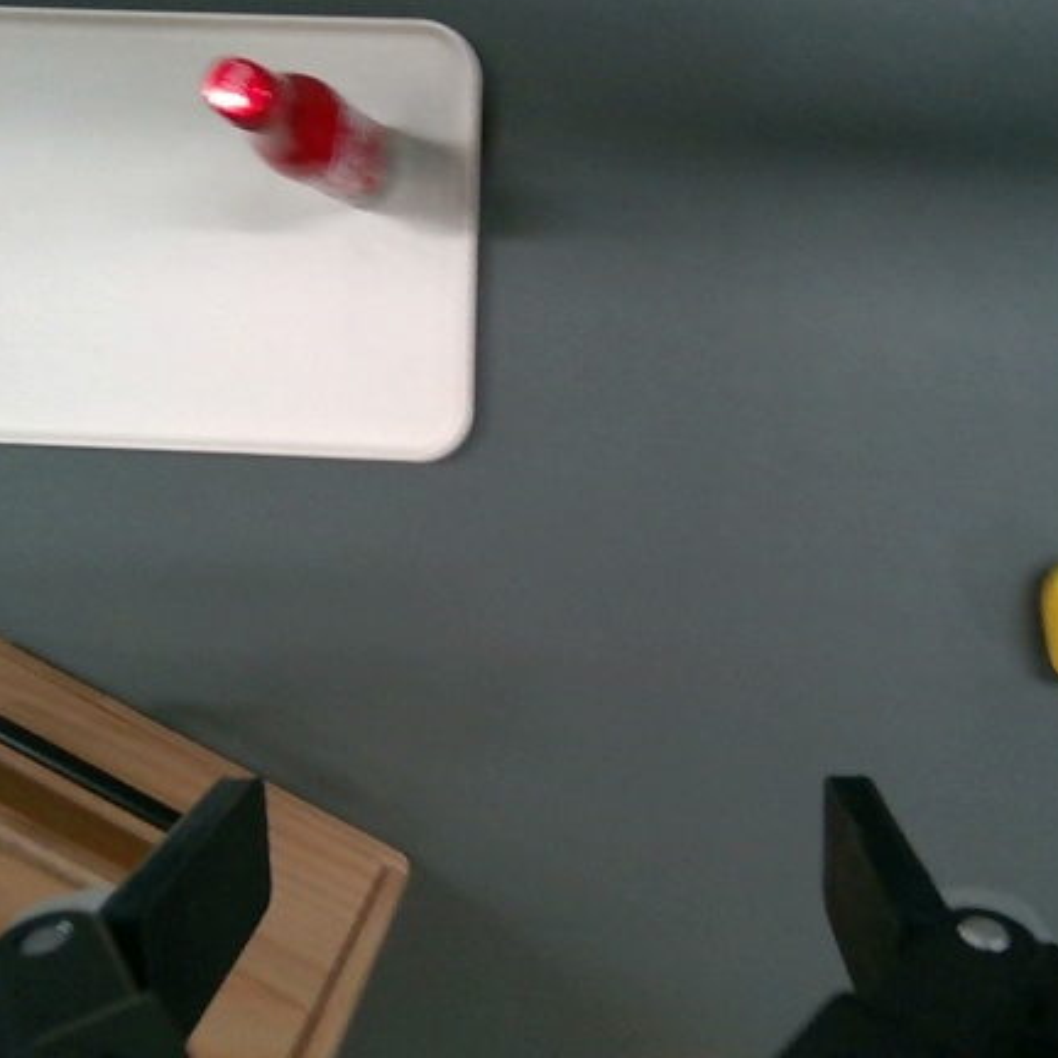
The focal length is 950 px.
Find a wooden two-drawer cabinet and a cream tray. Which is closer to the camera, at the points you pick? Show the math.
Wooden two-drawer cabinet: pixel (23, 865), depth ~ 46.2 cm
Cream tray: pixel (96, 300), depth ~ 59.4 cm
Compare the depths: 46.2 < 59.4
Answer: wooden two-drawer cabinet
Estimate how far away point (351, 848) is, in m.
0.621
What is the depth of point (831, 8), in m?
0.565
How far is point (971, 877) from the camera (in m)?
0.640
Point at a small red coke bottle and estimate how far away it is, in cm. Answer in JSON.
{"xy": [302, 123], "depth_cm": 43.6}
